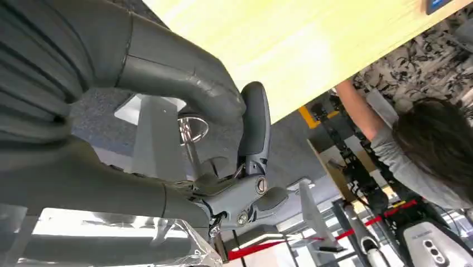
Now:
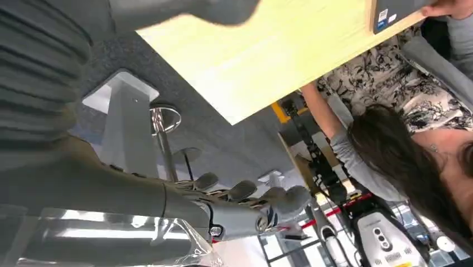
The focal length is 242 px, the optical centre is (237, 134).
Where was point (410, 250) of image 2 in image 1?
[471, 265]
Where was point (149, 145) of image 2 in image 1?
[176, 154]
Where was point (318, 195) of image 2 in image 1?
[355, 203]
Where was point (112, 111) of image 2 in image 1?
[142, 122]
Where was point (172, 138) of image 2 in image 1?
[200, 148]
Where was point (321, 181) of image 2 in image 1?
[357, 188]
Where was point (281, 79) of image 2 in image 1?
[319, 73]
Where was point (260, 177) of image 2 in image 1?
[289, 186]
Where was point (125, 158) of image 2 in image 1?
[156, 167]
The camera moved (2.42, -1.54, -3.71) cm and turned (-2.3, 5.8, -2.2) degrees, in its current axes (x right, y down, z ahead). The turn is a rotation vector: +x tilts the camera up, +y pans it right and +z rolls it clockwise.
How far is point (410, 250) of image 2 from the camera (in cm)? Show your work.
Same point in image 1: (471, 265)
Lens distortion: small
With the camera's turn undone = (471, 265) rotated by (2.3, -5.8, 2.2) degrees = (419, 250)
Parallax in x = 419 - 410 = 9 px, too small to triangulate
Estimated depth ≈ 136.2 cm
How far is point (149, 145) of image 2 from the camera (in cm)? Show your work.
Same point in image 1: (176, 154)
Lens distortion: small
With the camera's turn undone = (176, 154) rotated by (2.3, -5.8, 2.2) degrees = (149, 142)
Parallax in y = 142 - 145 = -3 px, too small to triangulate
Estimated depth ≈ 119.5 cm
